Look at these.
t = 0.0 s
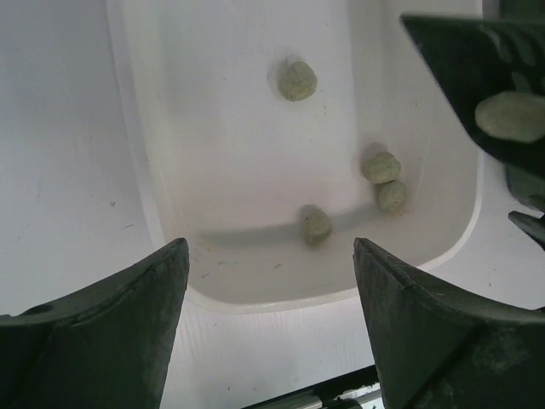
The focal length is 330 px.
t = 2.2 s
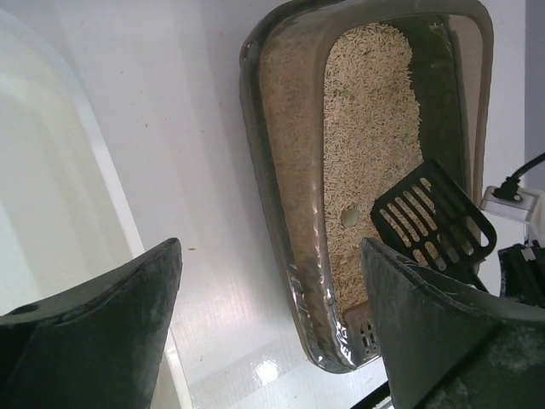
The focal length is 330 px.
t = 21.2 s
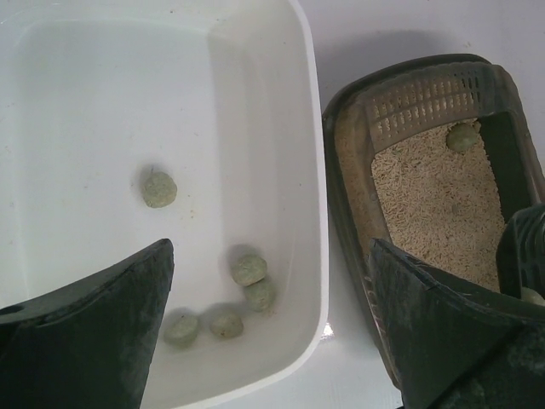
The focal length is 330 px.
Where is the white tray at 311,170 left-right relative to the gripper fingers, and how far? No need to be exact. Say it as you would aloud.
right: thirty-six millimetres
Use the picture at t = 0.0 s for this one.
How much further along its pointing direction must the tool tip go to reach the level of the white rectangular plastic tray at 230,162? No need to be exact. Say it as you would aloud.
one hundred thirty-six millimetres
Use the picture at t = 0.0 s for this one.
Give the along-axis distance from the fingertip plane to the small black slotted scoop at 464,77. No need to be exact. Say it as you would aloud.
sixty-eight millimetres
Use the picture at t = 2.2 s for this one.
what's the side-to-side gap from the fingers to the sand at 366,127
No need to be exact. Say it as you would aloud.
right: one hundred six millimetres
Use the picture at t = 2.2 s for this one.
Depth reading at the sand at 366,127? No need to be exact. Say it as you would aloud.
three hundred seventy-two millimetres
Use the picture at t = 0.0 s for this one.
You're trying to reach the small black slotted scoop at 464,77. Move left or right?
right
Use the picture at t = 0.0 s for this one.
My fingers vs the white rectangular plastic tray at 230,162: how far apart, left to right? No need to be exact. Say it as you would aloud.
left: thirty-six millimetres
